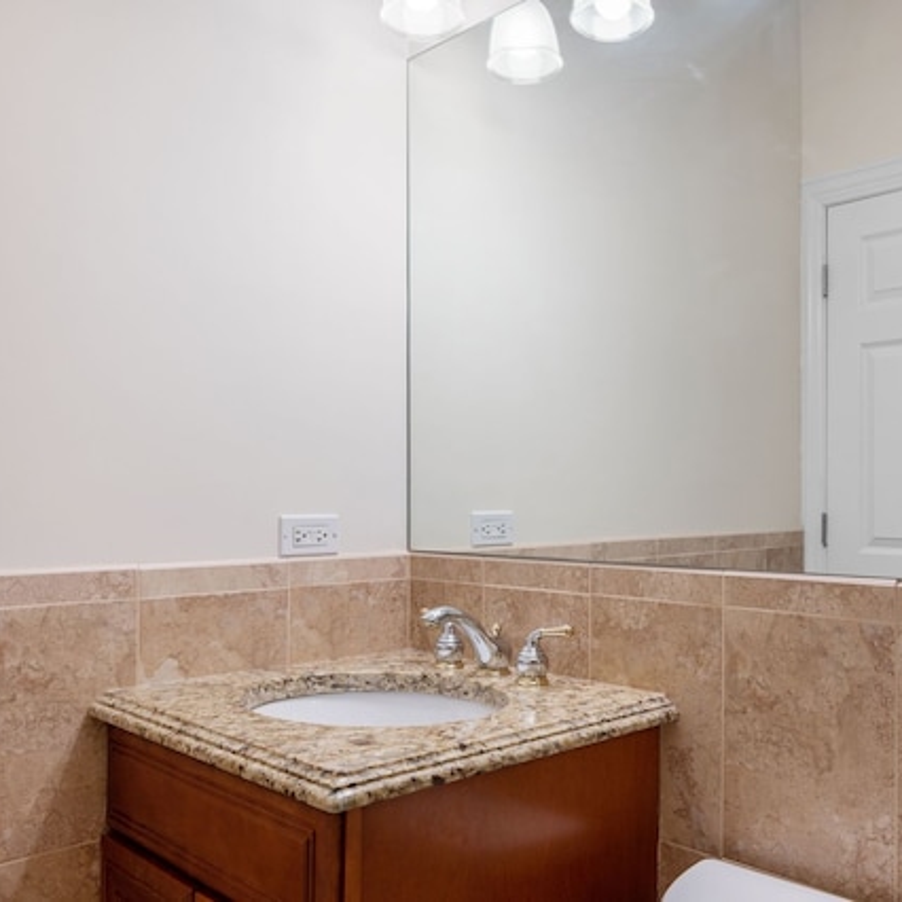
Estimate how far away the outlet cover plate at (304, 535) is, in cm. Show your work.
Endpoints: (278, 535), (338, 535)
Physical size ~ 12.1 cm
Apparent size = 338 - 278 = 60 px
Focal length ~ 940 px
Depth = focal length * physical size / apparent size = 940 * 12.1 / 60 = 189.6 cm
